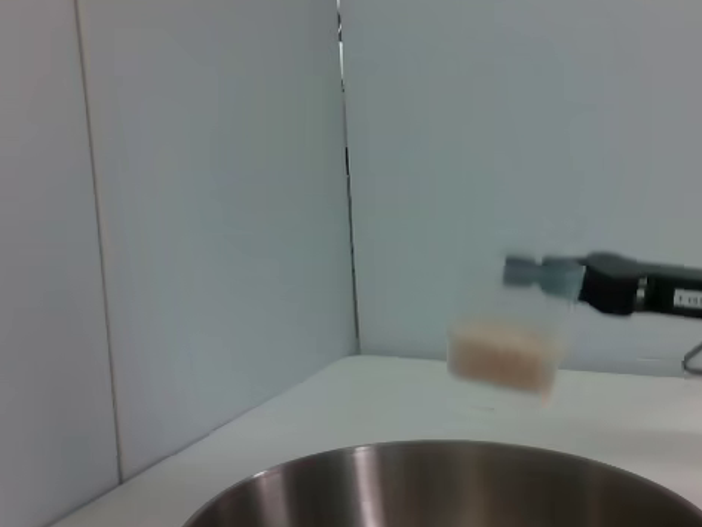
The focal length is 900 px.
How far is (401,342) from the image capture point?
99.4 cm

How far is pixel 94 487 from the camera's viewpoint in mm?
644

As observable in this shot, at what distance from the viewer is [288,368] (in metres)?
0.884

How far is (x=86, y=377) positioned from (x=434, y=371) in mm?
392

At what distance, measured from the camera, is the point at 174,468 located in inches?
27.30

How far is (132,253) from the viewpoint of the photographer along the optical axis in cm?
67.2

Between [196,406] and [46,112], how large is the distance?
0.282 m

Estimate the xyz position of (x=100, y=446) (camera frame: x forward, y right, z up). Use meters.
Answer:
(0.649, -0.181, -0.132)

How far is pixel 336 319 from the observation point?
3.188 feet

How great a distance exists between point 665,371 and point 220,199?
446 millimetres

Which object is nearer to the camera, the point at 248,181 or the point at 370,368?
the point at 248,181

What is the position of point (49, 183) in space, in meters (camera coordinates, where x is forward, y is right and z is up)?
(0.594, -0.201, 0.054)

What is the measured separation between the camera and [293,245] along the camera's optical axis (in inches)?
34.88

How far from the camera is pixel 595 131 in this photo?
0.864 metres

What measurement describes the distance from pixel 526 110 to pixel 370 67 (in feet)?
0.564

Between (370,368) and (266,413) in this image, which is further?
(370,368)

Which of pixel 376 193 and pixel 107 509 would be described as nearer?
pixel 107 509
